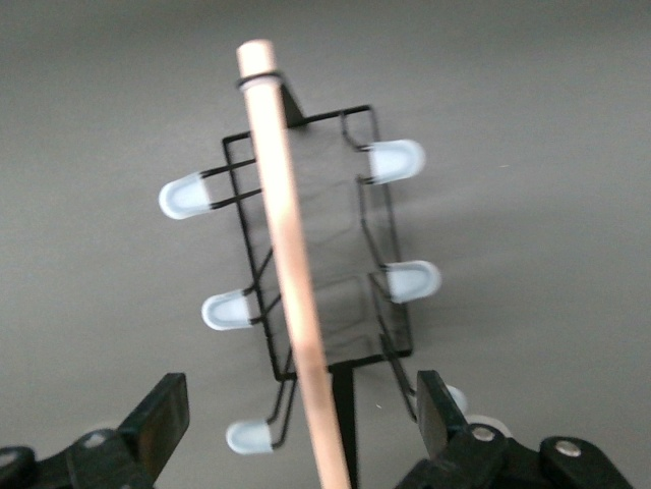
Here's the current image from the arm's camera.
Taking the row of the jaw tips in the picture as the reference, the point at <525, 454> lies below it.
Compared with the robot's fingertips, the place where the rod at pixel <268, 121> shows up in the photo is higher.
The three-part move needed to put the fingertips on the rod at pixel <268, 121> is 1 inch left, 5 inches up and 1 inch forward.
